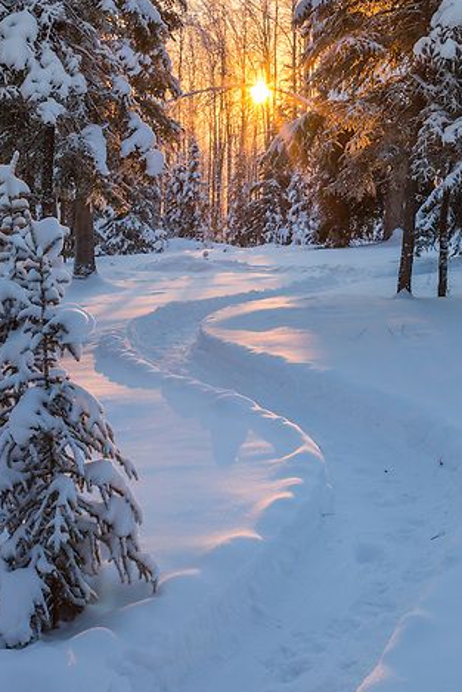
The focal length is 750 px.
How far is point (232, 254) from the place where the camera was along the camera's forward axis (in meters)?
28.3

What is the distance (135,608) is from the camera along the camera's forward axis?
4.37 m

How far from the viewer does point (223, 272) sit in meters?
24.0

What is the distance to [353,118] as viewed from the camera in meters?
14.1

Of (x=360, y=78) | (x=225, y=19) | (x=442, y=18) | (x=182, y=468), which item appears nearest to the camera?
(x=182, y=468)

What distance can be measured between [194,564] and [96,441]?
49.9 inches

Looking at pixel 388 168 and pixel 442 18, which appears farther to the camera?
pixel 388 168

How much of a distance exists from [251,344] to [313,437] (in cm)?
381

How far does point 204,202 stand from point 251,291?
26.1 meters

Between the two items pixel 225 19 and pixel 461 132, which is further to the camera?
pixel 225 19

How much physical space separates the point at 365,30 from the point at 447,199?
11.9ft

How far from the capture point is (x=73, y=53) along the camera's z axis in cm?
1349

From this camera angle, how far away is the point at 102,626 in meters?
4.23

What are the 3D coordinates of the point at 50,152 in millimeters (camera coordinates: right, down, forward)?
(-3516, -3775, 14237)

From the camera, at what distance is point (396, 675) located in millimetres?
3889

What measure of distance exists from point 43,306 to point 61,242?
363 millimetres

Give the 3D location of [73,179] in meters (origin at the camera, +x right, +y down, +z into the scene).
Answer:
(-3.60, -3.80, 16.68)

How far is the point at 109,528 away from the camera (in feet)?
13.8

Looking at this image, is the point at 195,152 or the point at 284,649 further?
the point at 195,152

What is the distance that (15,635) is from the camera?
12.7 ft

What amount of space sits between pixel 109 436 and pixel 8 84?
35.2ft

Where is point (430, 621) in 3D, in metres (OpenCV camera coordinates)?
(1.11, 1.53, 4.33)

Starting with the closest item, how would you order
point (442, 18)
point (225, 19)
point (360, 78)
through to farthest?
1. point (442, 18)
2. point (360, 78)
3. point (225, 19)
